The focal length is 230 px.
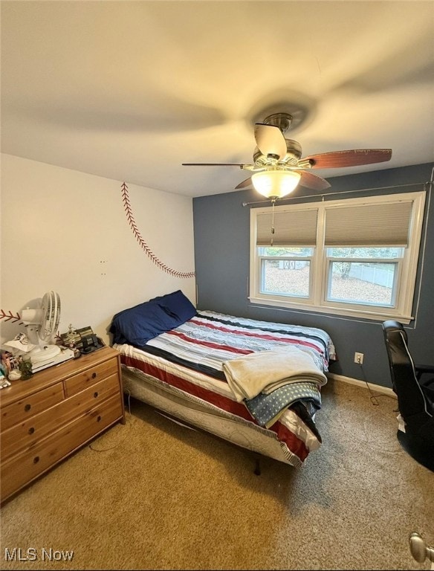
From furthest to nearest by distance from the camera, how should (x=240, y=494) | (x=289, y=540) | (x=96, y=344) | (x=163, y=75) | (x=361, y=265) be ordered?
1. (x=361, y=265)
2. (x=96, y=344)
3. (x=240, y=494)
4. (x=289, y=540)
5. (x=163, y=75)

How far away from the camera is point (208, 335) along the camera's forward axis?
249cm

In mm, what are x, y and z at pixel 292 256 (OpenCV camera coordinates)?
(934, -354, 2809)

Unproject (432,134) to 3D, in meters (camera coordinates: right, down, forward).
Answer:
(1.41, -0.98, 1.49)

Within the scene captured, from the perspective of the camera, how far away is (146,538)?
1.20m

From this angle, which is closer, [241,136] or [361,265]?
[241,136]

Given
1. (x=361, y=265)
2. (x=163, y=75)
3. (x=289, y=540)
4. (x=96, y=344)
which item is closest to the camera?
(x=163, y=75)

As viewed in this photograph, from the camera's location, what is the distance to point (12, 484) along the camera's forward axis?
138 centimetres

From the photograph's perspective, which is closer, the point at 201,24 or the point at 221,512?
the point at 201,24

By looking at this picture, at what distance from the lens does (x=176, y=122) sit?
1.30 m

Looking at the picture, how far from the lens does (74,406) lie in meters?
1.66

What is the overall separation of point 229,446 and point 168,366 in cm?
78

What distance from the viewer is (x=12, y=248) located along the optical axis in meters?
1.77

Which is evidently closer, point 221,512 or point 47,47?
point 47,47

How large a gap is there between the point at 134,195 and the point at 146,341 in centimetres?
164

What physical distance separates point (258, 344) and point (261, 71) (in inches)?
76.9

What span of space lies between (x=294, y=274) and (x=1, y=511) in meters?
3.08

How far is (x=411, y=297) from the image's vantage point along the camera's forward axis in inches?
86.5

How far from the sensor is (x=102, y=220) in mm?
2326

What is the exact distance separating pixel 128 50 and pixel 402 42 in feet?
3.26

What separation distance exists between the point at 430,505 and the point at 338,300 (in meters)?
1.69

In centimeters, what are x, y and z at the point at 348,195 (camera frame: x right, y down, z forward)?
(137, -93, 237)

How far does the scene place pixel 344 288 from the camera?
2580 mm
